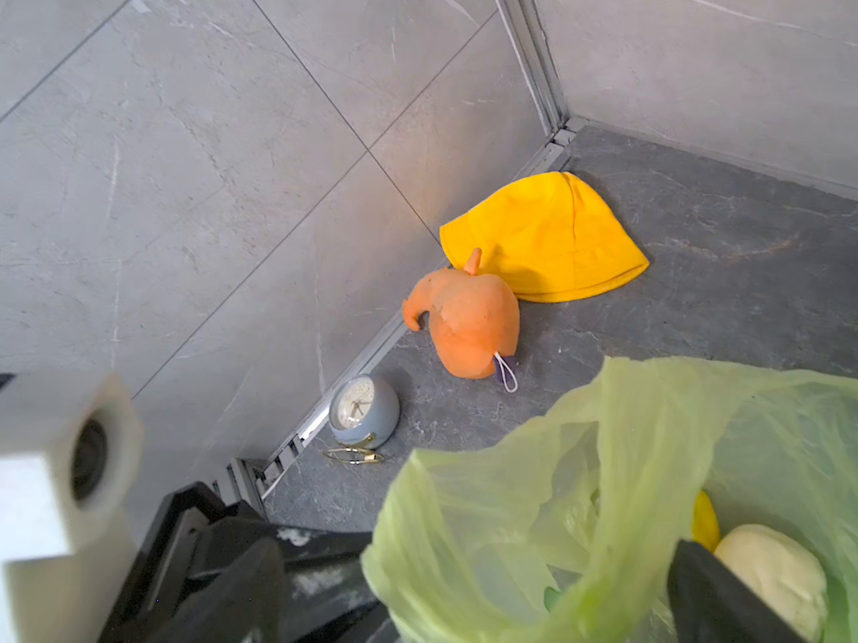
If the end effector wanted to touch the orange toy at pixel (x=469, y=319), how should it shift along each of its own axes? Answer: left: 0.022 m; down: 0.143 m; forward: 0.366 m
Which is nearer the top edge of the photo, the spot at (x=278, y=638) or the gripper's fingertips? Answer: the gripper's fingertips
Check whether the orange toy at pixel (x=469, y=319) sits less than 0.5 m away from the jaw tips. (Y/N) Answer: Y
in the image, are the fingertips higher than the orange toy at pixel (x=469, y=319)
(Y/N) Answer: N
